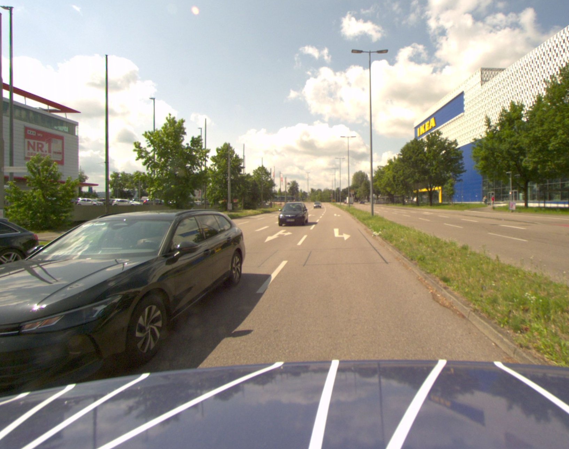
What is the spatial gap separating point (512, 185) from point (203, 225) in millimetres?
37815

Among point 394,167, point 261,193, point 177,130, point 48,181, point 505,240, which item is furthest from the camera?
point 394,167

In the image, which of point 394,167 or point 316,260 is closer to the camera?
point 316,260

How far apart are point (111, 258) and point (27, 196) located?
18.7 m

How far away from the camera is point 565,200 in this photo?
4354 centimetres

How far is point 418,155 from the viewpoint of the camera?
57722 millimetres

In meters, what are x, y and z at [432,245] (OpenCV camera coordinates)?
(4.64, 0.66, 9.32)

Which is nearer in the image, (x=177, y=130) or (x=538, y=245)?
(x=538, y=245)

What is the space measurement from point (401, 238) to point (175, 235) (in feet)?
27.7

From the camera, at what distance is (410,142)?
68.1m

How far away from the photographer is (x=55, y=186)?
2000cm

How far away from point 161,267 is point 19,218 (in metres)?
19.5

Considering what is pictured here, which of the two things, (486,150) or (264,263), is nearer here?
(264,263)

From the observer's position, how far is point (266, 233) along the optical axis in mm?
17455

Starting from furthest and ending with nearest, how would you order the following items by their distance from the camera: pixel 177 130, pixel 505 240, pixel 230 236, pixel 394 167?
pixel 394 167 → pixel 177 130 → pixel 505 240 → pixel 230 236

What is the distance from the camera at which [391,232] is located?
465 inches

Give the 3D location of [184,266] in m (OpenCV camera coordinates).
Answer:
(-1.14, 0.49, 4.07)

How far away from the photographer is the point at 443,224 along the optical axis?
1979cm

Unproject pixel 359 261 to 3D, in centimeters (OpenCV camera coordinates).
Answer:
(209, 100, 849)

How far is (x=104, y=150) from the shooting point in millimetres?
22792

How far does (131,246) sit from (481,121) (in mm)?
82414

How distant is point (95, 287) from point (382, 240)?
9.35 metres

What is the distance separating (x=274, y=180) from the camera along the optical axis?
7670 cm
